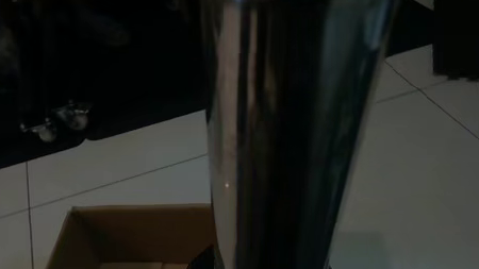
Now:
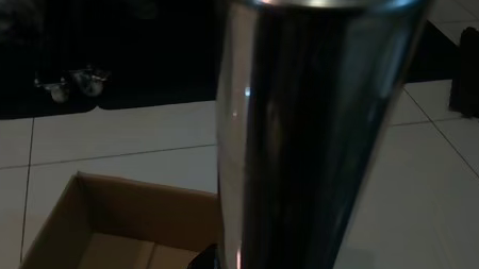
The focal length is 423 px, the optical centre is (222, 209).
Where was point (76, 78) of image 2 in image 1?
[60, 115]
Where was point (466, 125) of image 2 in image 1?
[454, 87]
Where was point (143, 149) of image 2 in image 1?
[136, 172]
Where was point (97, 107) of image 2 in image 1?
[86, 140]
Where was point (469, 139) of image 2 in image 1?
[460, 101]
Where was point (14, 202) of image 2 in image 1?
[20, 247]
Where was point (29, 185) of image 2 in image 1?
[32, 228]
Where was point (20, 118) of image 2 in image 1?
[14, 165]
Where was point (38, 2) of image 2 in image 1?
[13, 49]
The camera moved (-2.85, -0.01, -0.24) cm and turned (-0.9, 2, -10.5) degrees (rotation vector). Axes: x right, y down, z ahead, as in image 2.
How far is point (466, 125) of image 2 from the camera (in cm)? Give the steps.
In image 1: (454, 87)
Lens distortion: small
Corrected for the turn = (454, 87) rotated by (0.9, -2, 10.5) degrees = (455, 125)
Disparity in x = 455 - 466 = -11 px
Pixels from centre = 455 - 222 = 233 px
Depth = (focal length * move right - pixels from centre * move ahead) / disparity = (423 * (-2.85) - 233 * (-0.24)) / (-11) = (-1205.55 - (-55.92)) / (-11) = -1149.63 / (-11) = 104.5 cm
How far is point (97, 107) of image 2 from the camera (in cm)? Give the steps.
In image 1: (86, 140)
Lens distortion: small
Corrected for the turn = (86, 140) rotated by (0.9, -2, 10.5) degrees = (85, 107)
Disparity in x = 85 - 97 = -12 px
Pixels from centre = 85 - 222 = -137 px
Depth = (focal length * move right - pixels from centre * move ahead) / disparity = (423 * (-2.85) - (-137) * (-0.24)) / (-12) = (-1205.55 - 32.88) / (-12) = -1238.43 / (-12) = 103.2 cm
